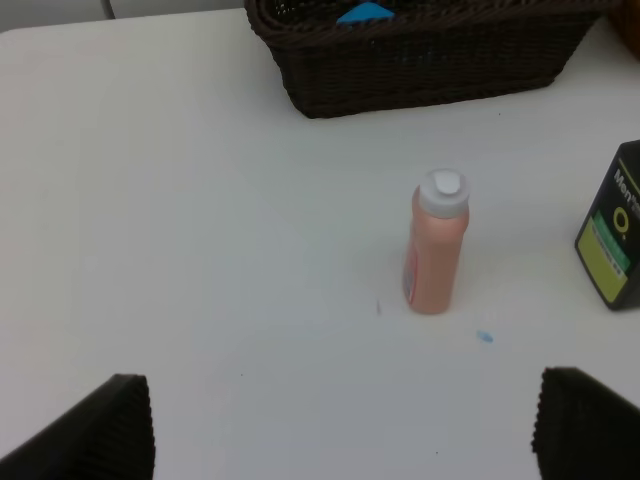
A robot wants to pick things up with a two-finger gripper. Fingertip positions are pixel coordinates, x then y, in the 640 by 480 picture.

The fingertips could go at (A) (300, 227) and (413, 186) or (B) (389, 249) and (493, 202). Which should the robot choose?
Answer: B

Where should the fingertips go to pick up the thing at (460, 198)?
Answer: [[391, 215], [486, 229]]

